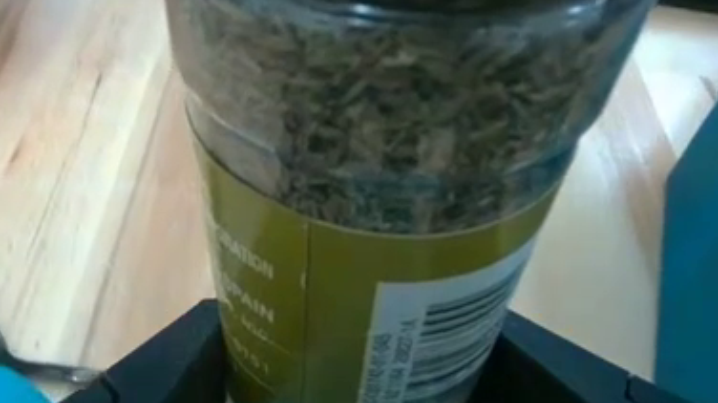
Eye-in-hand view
Distance from camera: which is greater, the spice jar at (386,214) or the spot at (140,56)? Answer in a sentence. -> The spot at (140,56) is further.
Distance from camera: which is greater, the spot at (461,289) or the spot at (193,197)? Answer in a sentence. -> The spot at (193,197) is further.
Distance from camera: which is greater, the spot at (239,285) or the spot at (0,235)? Answer in a sentence. -> The spot at (0,235) is further.
Distance from camera: which is greater, the spot at (69,161) or the spot at (539,149)? Answer in a sentence. -> The spot at (69,161) is further.
